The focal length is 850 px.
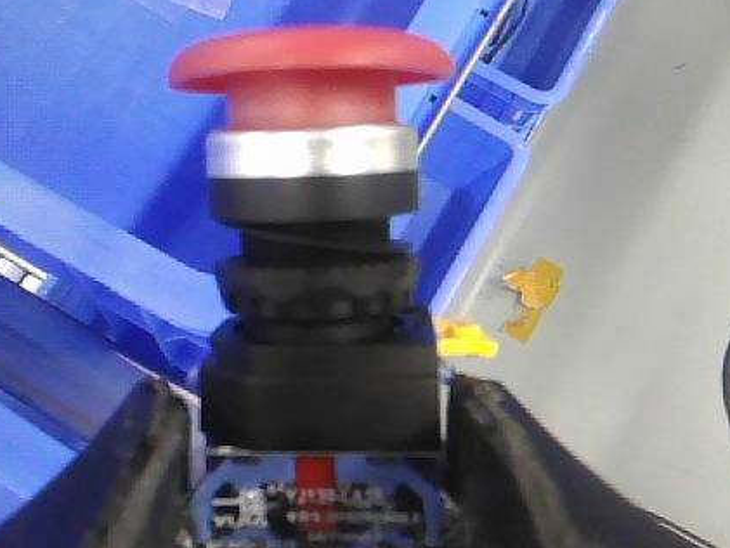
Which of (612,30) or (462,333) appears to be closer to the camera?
(462,333)

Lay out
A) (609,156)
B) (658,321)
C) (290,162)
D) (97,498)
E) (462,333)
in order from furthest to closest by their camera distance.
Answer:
(609,156) > (658,321) > (462,333) > (290,162) > (97,498)

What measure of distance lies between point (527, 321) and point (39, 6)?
974mm

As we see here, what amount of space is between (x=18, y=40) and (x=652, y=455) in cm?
106.0

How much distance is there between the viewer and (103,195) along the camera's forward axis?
1.285 feet

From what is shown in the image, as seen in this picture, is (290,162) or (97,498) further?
(290,162)

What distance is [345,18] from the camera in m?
0.437

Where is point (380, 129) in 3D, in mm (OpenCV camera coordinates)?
(2, -19, 110)

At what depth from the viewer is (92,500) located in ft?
0.279

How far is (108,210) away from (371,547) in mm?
307

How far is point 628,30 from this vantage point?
1.454m

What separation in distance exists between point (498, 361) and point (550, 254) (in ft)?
0.619

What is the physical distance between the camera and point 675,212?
4.415 feet

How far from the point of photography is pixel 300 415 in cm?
11.2

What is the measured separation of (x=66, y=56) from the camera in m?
0.410

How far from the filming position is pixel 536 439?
0.334 ft

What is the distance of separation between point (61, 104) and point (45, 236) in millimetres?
207

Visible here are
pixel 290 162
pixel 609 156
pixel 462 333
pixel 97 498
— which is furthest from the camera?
pixel 609 156

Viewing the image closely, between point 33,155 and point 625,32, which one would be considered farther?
point 625,32

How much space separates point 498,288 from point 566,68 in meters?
0.446

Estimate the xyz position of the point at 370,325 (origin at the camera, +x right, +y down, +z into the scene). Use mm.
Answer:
(1, 7, 116)

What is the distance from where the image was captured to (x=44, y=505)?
0.280 ft

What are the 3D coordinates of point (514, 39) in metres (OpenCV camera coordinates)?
(0.200, -0.316, 1.152)
